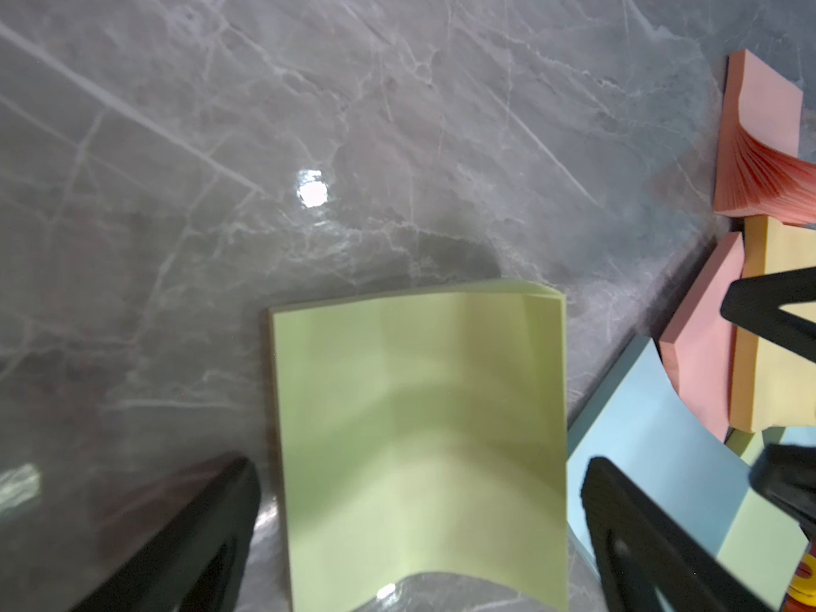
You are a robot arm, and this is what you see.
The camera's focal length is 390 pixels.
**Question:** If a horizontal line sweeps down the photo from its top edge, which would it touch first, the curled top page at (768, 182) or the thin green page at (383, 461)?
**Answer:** The curled top page.

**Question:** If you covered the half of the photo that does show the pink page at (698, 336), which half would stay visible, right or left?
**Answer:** Left.

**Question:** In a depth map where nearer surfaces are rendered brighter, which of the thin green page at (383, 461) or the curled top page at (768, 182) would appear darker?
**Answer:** The curled top page.

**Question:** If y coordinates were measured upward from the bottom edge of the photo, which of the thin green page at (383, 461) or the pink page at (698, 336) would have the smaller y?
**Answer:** The thin green page.

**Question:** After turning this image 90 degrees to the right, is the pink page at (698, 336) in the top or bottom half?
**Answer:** Bottom.

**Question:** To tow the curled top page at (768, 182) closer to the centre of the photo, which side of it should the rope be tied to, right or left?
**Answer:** Left.

